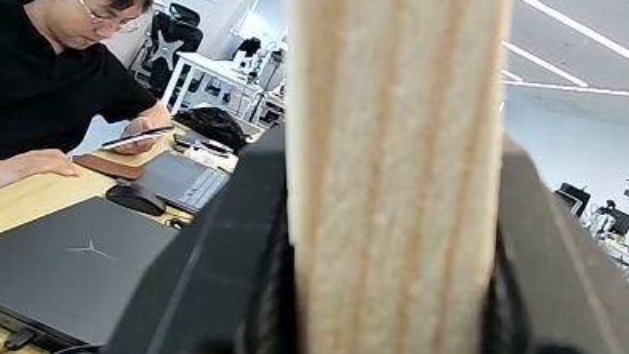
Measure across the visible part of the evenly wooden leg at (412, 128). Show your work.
Actual size ≈ 2.6 cm
Opposite edges: (287, 124), (500, 132)
Apparent size = √((500 − 287)² + (132 − 124)²) = 213 px
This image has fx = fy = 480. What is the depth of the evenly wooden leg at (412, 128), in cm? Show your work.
Distance = focal length × actual size ÷ apparent size = 480 × 2.6 ÷ 213 = 5.9 cm
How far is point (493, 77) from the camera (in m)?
0.059
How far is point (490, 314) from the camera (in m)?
0.061
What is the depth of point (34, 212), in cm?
73.2
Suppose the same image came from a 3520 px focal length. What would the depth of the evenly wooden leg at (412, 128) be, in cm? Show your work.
Distance = focal length × actual size ÷ apparent size = 3520 × 2.6 ÷ 213 = 43.0 cm
